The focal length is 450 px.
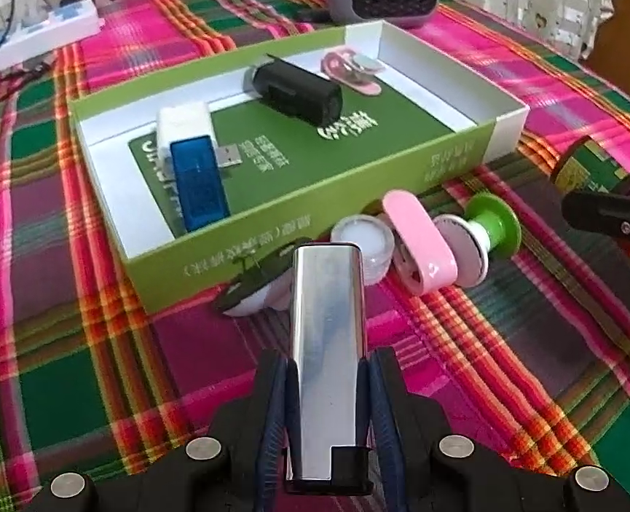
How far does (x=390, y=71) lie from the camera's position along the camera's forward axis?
32.5cm

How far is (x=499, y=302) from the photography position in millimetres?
191

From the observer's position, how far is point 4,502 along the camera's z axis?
0.397ft

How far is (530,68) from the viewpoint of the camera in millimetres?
361

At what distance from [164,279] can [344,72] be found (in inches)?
8.45

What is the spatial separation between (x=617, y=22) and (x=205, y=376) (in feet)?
3.713

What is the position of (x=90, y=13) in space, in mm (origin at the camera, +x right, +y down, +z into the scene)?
(-233, -248, 372)

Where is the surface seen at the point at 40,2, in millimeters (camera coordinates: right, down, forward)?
(-335, -304, 404)

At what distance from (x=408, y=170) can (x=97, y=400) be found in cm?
17.2

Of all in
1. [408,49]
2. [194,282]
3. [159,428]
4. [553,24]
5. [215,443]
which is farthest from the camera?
[553,24]

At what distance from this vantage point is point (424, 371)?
16.9cm

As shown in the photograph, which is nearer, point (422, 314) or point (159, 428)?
point (159, 428)

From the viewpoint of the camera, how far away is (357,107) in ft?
0.942

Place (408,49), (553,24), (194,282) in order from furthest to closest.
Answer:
1. (553,24)
2. (408,49)
3. (194,282)

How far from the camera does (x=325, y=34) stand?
29.7cm

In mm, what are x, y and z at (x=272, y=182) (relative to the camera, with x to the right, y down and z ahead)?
(-23, -39, 234)

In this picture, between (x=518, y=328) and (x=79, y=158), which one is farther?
(x=79, y=158)

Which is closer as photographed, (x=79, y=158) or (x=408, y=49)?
(x=79, y=158)

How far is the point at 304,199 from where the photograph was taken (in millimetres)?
182

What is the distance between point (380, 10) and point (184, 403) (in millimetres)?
361

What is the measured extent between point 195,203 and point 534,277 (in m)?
0.165

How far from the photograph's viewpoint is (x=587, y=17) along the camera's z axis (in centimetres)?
74.8

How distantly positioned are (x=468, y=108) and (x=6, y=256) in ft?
0.981
